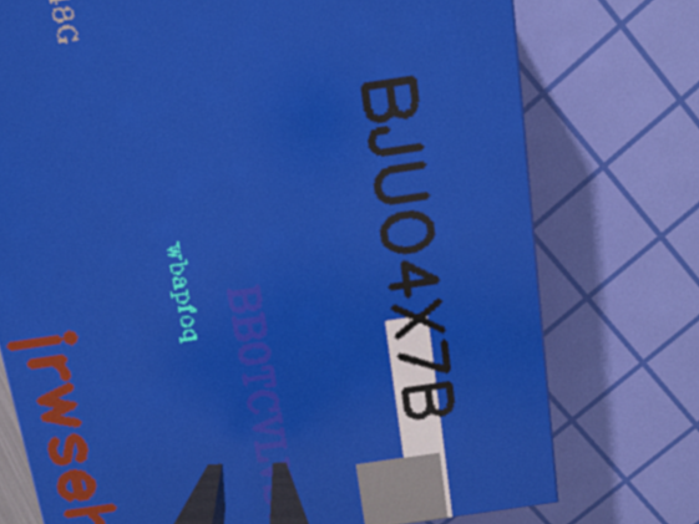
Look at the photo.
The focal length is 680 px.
The distance from the box located at <249, 230> to the point at <322, 275> is 2 cm.
From where the picture was taken, the box located at <249, 230> is about 14 cm away.
The point at <314, 75> appears at a camera distance of 14 cm.
The segment joining the point at <87, 65> and the point at <196, 194> has a length of 3 cm.
Measured from the camera, the point at <136, 293> is 14 cm away.
The distance from the camera to the point at <530, 16> is 18 cm.
